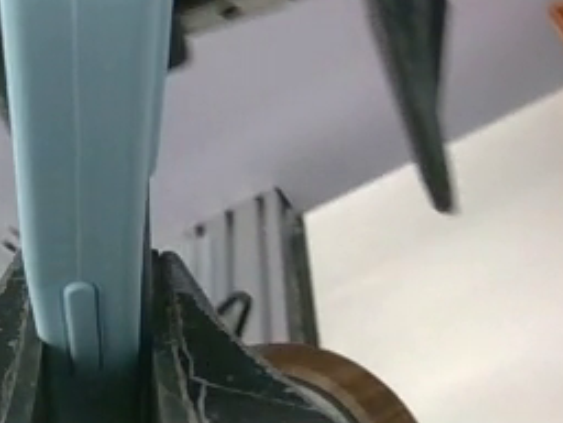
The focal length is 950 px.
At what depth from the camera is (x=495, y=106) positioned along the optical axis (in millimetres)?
776

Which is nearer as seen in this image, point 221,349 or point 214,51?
point 221,349

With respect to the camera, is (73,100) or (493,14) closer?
(73,100)

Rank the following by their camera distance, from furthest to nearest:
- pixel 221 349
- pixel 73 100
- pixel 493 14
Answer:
pixel 493 14
pixel 221 349
pixel 73 100

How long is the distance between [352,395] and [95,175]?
0.567 ft

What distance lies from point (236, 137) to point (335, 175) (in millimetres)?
89

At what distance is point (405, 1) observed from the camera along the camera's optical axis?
23.7 centimetres

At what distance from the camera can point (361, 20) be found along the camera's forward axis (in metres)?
0.733

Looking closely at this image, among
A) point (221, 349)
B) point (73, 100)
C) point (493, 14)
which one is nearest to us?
point (73, 100)

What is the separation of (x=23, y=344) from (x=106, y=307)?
0.010 m

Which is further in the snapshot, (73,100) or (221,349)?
(221,349)

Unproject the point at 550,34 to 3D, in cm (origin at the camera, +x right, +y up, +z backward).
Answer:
(19.5, 13.3, -74.3)

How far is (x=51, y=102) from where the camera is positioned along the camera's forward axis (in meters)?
0.080

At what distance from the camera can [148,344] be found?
0.353ft

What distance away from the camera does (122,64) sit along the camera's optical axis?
7.9cm

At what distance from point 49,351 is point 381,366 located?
50.3 cm

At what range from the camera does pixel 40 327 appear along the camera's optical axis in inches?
4.06

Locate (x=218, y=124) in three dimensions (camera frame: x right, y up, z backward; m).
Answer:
(-0.053, 0.071, -0.781)

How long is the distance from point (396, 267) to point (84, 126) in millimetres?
580

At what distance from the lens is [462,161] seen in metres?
0.710

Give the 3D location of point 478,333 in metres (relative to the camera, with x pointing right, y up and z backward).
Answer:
(0.109, -0.069, -0.575)

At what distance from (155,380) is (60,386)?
0.014 metres

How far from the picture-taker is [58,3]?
73 mm
